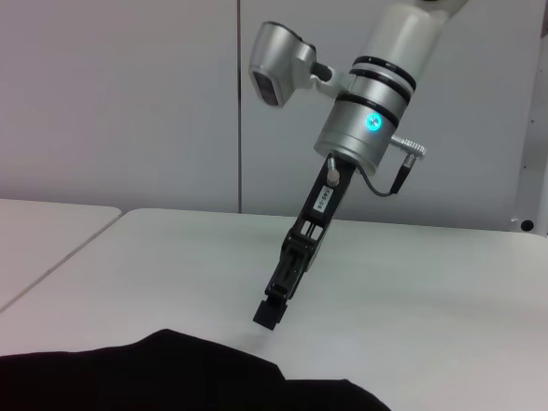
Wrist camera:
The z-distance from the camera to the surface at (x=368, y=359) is 47.8 centimeters.
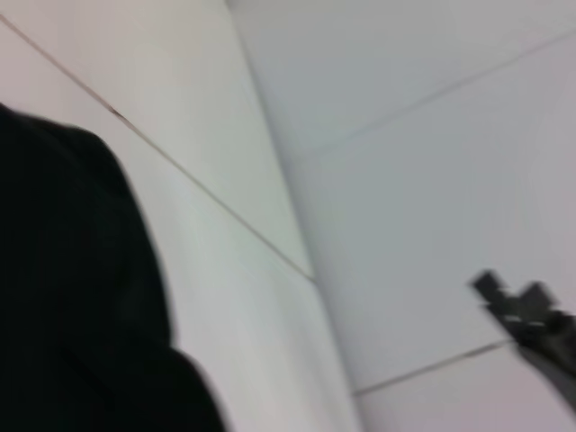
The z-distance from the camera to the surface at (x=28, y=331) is 21.7 centimeters.
